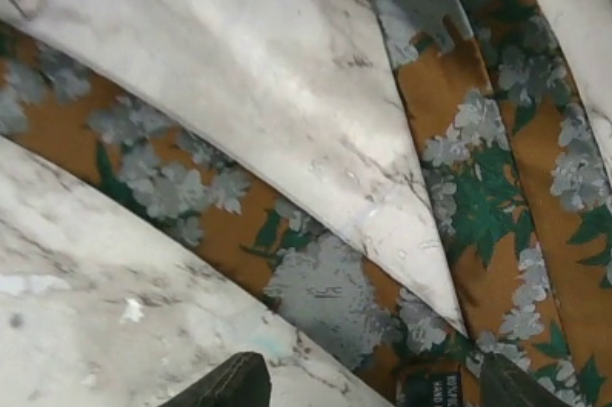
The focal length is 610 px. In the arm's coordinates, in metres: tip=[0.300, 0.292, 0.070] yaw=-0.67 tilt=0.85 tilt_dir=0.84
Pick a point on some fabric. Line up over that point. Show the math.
Fabric: at (540, 261)
Going straight down, the gripper lands at: (368, 346)
Gap right in the picture: about 0.056 m
Gap up in the picture: about 0.026 m
Picture right, in the arm's axes = (cos(yaw), sin(yaw)) = (cos(-0.67), sin(-0.67)) = (0.784, -0.621)
Picture up, in the arm's axes = (-sin(yaw), cos(yaw)) = (0.621, 0.784)
Move = gap right * picture right + gap up * picture up = 0.056 * (0.784, -0.621) + 0.026 * (0.621, 0.784) = (0.060, -0.014) m
New position = tip + move = (0.300, 0.292) + (0.060, -0.014) = (0.360, 0.278) m
Length of the move = sqrt(0.060^2 + (-0.014)^2) = 0.062 m
Lined up before the move (within 0.02 m)? 0.062 >= 0.02, so no
